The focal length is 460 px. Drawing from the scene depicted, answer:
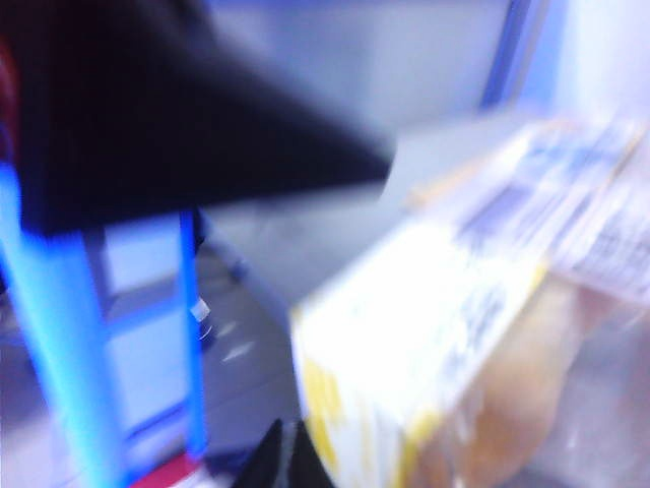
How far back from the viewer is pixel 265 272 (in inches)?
7.41

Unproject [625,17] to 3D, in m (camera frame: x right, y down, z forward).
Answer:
(0.355, -0.271, 0.555)

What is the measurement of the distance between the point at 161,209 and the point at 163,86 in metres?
0.028

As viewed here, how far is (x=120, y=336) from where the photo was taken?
1.388ft

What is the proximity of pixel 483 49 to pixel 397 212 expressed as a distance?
0.450m

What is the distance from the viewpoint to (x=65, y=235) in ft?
0.343

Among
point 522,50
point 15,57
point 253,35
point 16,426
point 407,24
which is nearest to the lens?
point 15,57

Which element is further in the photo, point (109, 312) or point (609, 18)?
point (609, 18)

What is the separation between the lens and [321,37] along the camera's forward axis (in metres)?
0.421

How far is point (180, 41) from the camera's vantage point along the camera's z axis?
98 millimetres

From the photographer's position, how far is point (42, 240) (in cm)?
10.2

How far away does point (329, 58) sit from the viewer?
43.9cm

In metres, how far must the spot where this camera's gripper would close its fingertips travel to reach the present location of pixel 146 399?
0.448

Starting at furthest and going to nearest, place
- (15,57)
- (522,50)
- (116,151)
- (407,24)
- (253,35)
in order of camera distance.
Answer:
(522,50), (407,24), (253,35), (116,151), (15,57)

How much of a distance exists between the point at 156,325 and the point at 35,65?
0.393m

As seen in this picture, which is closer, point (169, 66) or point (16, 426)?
point (169, 66)

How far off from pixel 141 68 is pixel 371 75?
42.5 centimetres

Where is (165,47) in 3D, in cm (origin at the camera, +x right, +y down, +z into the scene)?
(-3.4, -4.0, 9.5)

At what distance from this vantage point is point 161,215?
0.362ft

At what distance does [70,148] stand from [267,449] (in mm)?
73

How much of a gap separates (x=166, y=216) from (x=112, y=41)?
1.53 inches

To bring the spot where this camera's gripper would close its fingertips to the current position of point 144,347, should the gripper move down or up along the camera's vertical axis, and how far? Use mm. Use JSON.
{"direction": "down", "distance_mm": 64}

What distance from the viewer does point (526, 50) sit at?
2.067 ft

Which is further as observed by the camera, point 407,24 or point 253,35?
point 407,24

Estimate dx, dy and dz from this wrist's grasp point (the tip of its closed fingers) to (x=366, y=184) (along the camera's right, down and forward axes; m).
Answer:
(0.018, -0.053, 0.028)

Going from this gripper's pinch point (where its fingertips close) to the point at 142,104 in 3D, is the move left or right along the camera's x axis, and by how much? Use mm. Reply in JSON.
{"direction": "left", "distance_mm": 31}

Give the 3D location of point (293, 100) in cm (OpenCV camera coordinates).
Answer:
(-0.9, -3.4, 11.0)
